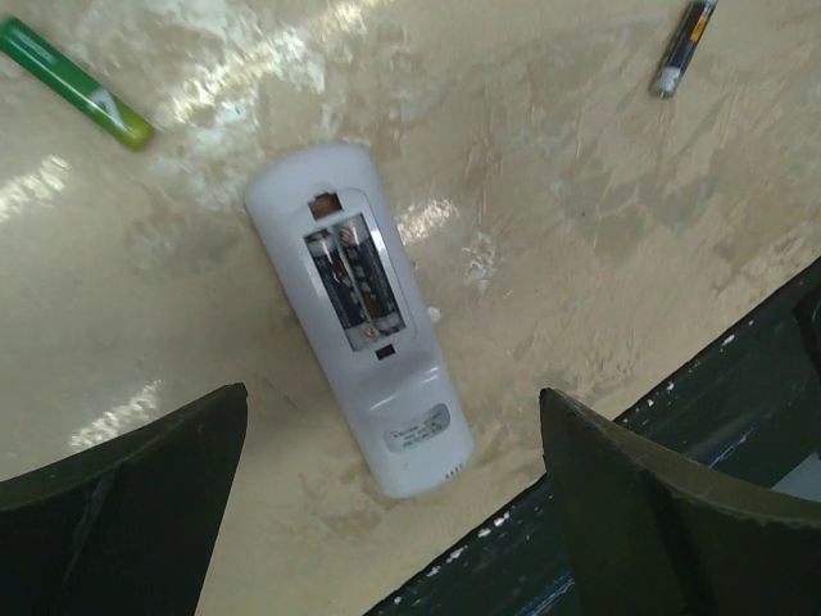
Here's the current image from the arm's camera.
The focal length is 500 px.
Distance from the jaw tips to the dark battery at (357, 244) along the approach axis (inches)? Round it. 2
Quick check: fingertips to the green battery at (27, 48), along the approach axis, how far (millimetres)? 66
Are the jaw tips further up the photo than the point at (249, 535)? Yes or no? yes
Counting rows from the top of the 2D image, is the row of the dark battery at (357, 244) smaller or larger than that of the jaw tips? smaller
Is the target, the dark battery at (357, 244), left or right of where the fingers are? left
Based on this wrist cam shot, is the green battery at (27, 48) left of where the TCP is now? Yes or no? yes
